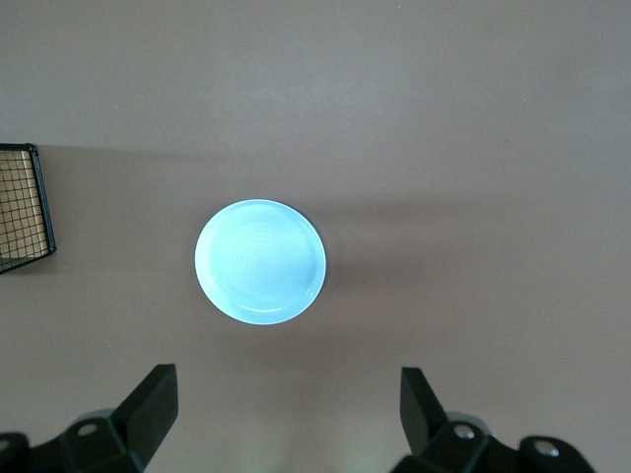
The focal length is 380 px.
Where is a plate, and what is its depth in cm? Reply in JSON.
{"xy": [260, 260], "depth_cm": 55.3}
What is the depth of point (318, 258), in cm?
54.3
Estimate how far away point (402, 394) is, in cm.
14.3
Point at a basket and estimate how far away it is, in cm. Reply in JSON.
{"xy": [23, 208], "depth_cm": 51.9}
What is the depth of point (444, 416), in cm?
11.6
